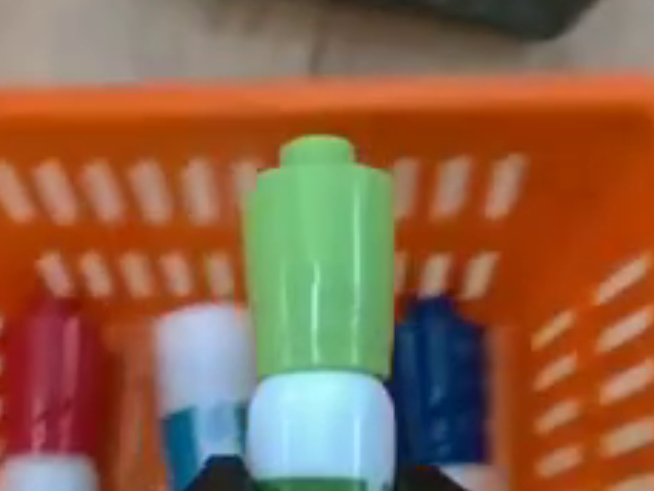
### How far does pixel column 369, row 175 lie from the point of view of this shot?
About 10.5 cm

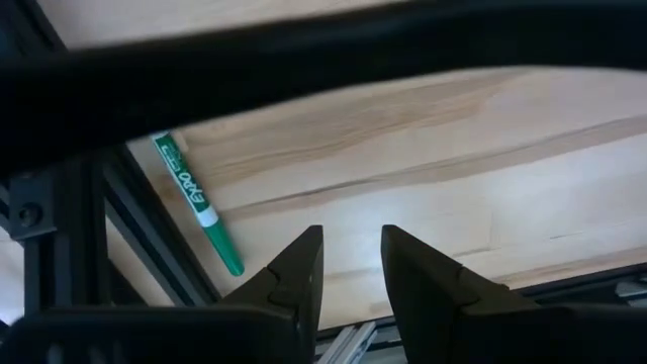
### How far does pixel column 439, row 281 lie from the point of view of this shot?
About 6.8 cm

